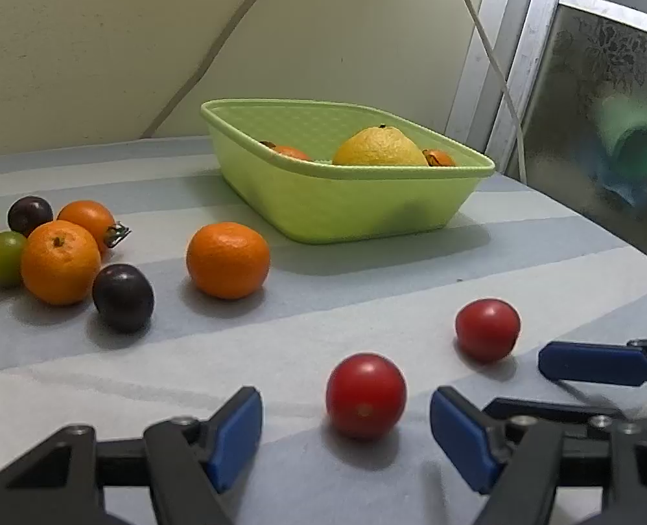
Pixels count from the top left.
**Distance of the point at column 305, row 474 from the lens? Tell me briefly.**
Close to 0.144 metres.

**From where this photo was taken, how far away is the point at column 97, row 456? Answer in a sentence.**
It's 0.084 metres away.

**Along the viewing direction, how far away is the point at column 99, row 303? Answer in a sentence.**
It's about 0.176 metres away.

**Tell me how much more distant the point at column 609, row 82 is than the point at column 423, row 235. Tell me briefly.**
0.186 metres, approximately.

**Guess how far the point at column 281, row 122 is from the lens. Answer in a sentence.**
I'd say 0.390 metres.

